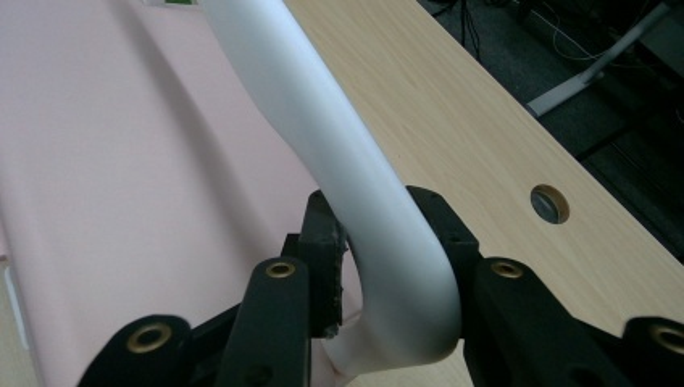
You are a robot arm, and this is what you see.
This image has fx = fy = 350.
- nearer the camera? pixel x=454, y=149 or the white handle at x=339, y=162
- The white handle at x=339, y=162.
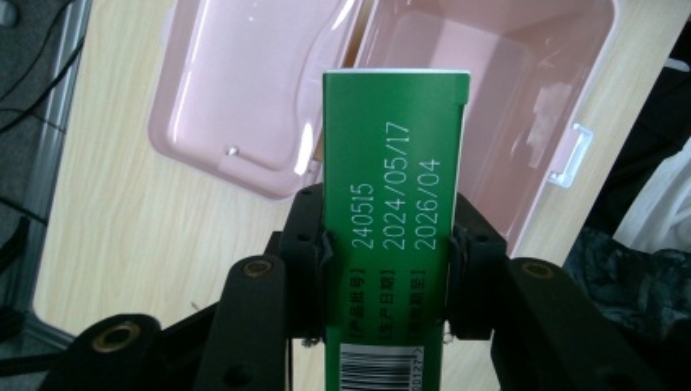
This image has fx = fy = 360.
- nearer the camera? the green carton at x=395, y=227 or the lid at x=245, y=90
- The green carton.
